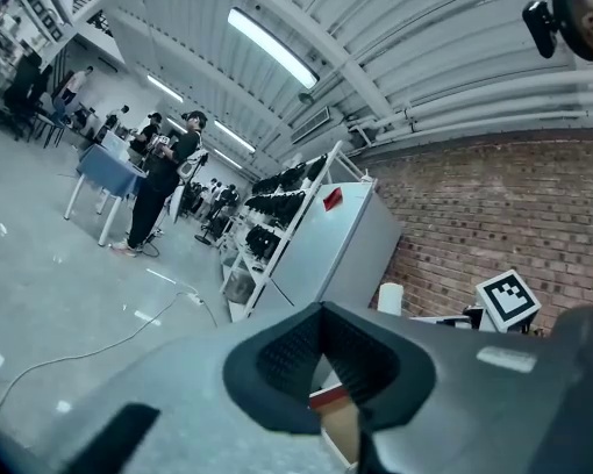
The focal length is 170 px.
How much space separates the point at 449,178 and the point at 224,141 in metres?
4.986

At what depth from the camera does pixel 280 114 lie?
9.276 feet

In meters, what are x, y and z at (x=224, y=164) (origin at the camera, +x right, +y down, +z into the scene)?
(-2.054, -2.008, 4.579)

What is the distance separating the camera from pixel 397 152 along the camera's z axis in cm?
173.3

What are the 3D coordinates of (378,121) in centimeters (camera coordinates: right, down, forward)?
(85.6, -122.9, 150.6)

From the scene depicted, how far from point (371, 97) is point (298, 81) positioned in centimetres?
115.3

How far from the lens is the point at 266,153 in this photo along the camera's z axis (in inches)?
179.61

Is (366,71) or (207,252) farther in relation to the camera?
(207,252)

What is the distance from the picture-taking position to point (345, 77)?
4.416ft

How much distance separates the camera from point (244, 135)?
4142mm

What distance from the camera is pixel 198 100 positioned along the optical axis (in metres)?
3.495

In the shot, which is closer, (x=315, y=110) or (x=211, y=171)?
(x=315, y=110)

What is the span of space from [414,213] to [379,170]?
851 mm

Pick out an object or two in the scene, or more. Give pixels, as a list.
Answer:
- drawer (341, 418)

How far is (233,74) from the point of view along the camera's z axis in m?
2.260

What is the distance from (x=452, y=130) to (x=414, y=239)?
117.1cm

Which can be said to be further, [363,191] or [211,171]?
[211,171]

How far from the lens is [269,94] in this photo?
2.446 meters
